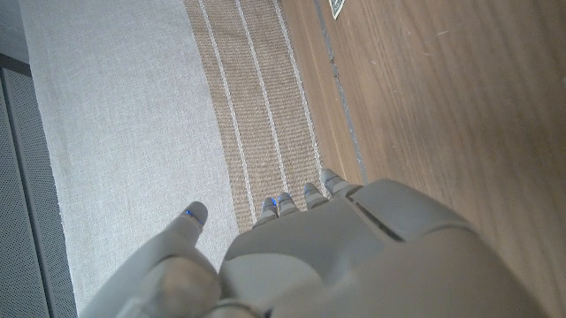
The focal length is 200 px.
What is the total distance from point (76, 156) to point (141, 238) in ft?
0.976

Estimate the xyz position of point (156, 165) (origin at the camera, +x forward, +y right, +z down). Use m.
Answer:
(0.574, -0.355, 0.005)

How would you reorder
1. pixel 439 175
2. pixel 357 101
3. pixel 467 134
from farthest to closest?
pixel 357 101 → pixel 439 175 → pixel 467 134

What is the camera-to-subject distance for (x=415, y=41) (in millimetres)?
146

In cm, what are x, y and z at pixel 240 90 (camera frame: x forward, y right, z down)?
(57.3, -10.9, -19.4)

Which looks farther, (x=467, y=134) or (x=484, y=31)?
(x=467, y=134)

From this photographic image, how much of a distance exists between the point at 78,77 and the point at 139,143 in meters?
0.272

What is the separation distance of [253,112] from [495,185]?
518mm

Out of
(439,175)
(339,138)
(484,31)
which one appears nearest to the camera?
(484,31)

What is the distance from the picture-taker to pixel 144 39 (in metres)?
0.593

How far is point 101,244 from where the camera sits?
1.879 feet

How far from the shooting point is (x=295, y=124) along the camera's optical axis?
1.870 ft

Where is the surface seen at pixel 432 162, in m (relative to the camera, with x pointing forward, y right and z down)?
(0.159, 0.124, 0.000)

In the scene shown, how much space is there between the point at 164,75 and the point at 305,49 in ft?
1.366

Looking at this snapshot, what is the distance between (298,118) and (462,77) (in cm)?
46.1

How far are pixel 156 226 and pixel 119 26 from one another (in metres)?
0.564

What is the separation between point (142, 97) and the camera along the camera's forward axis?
0.585m

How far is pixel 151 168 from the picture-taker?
0.574 m

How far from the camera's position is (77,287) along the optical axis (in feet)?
1.870

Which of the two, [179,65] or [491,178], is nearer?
[491,178]

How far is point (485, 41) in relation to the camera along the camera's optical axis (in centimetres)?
10.3

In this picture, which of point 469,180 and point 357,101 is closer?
point 469,180

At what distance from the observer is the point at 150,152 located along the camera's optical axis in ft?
1.890
